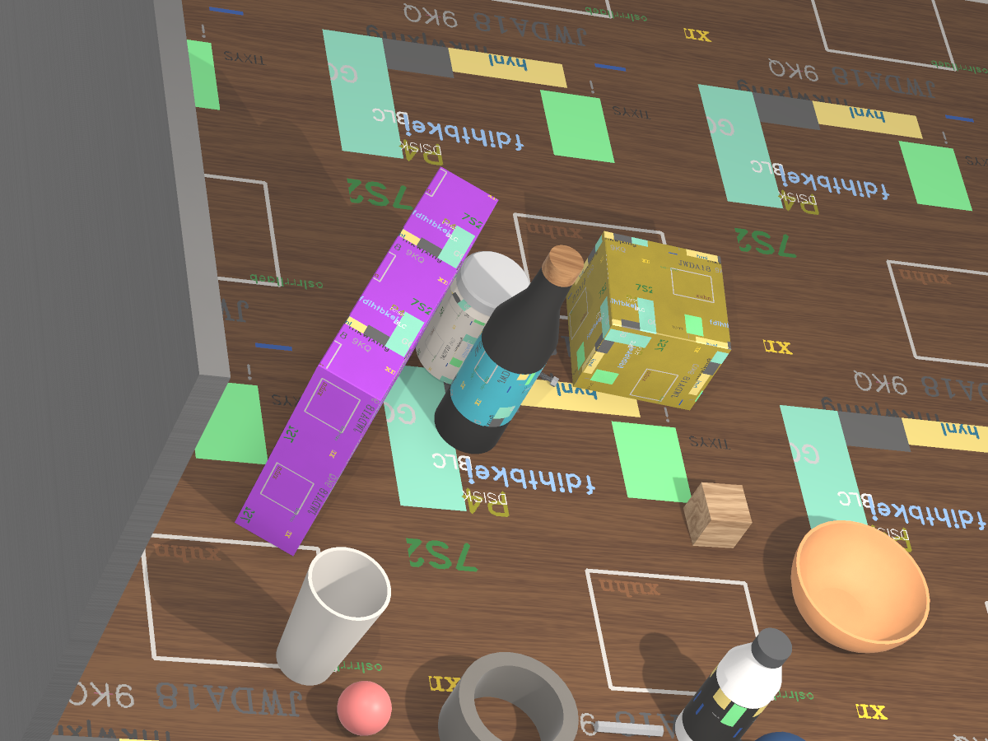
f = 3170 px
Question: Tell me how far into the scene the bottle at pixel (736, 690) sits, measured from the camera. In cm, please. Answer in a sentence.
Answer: The distance from the camera to the bottle at pixel (736, 690) comes out to 253 cm.

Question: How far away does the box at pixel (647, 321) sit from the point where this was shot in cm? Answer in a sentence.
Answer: From the lens, the box at pixel (647, 321) is about 276 cm away.

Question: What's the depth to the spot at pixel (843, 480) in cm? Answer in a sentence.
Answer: From the viewpoint of this photo, the spot at pixel (843, 480) is 286 cm away.

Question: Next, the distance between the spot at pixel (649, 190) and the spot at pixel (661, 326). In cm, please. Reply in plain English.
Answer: Straight-line distance, the spot at pixel (649, 190) to the spot at pixel (661, 326): 27 cm.

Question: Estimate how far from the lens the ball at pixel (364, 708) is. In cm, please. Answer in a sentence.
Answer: Along the camera's viewing axis, the ball at pixel (364, 708) is 247 cm out.

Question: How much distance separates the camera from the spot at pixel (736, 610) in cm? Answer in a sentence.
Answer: The spot at pixel (736, 610) sits 272 cm from the camera.

